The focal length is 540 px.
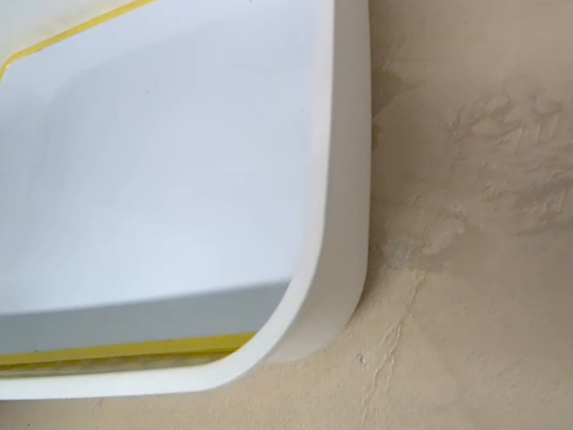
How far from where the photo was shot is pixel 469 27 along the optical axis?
0.252 m

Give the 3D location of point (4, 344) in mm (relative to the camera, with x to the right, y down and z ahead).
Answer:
(-178, 77, 388)

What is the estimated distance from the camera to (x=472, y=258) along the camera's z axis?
22.5cm

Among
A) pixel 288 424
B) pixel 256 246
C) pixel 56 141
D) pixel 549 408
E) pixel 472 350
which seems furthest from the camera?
pixel 56 141

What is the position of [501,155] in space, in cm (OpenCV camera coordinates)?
(9.5, -2.5, 22.8)

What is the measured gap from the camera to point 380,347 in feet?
0.785

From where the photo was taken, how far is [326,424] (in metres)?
0.245

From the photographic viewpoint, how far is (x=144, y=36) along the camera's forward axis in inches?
15.24

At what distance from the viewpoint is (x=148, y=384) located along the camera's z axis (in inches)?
8.26

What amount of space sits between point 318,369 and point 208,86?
0.175 metres

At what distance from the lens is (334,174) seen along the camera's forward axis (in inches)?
7.69

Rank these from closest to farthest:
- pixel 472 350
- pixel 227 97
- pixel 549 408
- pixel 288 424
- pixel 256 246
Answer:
pixel 549 408, pixel 472 350, pixel 288 424, pixel 256 246, pixel 227 97

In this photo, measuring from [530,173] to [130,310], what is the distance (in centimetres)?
23.2

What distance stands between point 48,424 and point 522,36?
1.080ft

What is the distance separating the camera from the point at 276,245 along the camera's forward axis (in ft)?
0.924

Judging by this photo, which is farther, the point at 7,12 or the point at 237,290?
the point at 7,12

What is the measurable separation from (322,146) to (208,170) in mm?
140

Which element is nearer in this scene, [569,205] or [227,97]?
[569,205]

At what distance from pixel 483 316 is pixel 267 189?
130mm

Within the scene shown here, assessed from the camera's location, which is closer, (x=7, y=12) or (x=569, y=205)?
(x=569, y=205)

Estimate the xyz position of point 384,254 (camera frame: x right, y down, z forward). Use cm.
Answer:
(4.7, 1.6, 24.9)

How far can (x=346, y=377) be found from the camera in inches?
9.66

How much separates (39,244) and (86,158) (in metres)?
0.061
